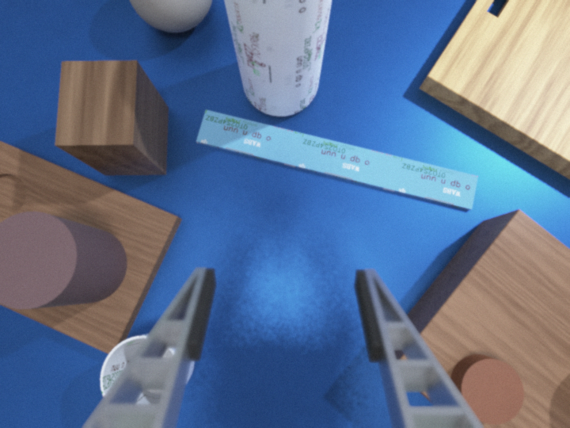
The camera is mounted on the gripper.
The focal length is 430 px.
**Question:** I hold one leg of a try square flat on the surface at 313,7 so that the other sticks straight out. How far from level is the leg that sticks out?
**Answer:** Roughly 0°.

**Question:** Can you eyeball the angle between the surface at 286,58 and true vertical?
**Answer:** Roughly 0°.

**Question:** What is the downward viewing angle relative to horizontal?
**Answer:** Roughly 81°.

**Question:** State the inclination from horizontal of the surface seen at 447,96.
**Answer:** Roughly 90°.

